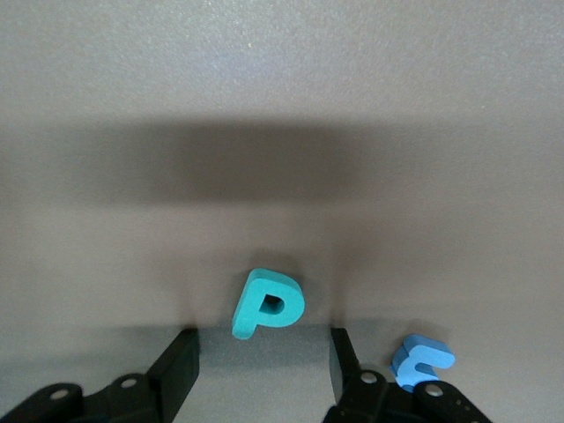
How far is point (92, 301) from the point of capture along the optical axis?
0.462ft

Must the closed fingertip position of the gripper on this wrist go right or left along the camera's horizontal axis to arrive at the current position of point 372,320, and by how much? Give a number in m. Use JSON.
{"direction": "right", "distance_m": 0.050}

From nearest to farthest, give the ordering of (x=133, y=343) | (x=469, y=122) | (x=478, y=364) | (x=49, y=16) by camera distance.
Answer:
1. (x=49, y=16)
2. (x=469, y=122)
3. (x=133, y=343)
4. (x=478, y=364)

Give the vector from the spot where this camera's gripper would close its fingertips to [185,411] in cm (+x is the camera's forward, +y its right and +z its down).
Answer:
(0.1, -3.8, 3.3)

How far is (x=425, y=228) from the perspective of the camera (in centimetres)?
14.1

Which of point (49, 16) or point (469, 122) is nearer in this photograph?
point (49, 16)

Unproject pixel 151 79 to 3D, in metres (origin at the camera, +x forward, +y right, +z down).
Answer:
(0.114, -0.045, -0.045)

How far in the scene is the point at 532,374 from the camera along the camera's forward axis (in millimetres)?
176

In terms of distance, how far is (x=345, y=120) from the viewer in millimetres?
123

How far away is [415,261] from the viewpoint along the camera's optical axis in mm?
146

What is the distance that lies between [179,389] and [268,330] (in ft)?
0.14

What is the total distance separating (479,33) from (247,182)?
0.10 meters

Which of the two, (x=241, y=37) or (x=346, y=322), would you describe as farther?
(x=346, y=322)

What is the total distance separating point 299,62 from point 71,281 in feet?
0.40

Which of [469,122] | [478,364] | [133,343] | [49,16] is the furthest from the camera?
[478,364]

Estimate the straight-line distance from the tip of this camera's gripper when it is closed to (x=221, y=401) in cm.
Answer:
3.5

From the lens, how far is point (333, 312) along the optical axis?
152 mm

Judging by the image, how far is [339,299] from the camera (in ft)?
0.49

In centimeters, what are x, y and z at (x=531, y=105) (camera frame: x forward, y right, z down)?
(12.7, 9.2, -4.1)

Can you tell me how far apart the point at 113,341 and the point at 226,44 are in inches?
5.11

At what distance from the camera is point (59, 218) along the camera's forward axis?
12.7cm

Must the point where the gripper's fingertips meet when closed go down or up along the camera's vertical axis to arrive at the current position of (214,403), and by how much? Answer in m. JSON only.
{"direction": "down", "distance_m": 0.029}

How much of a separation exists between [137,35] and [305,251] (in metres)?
0.10

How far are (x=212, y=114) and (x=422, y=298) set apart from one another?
119mm

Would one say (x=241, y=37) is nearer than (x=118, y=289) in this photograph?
Yes

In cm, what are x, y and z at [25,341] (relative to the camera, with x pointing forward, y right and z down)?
(14.5, -11.1, 5.4)

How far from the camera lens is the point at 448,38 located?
0.382 ft
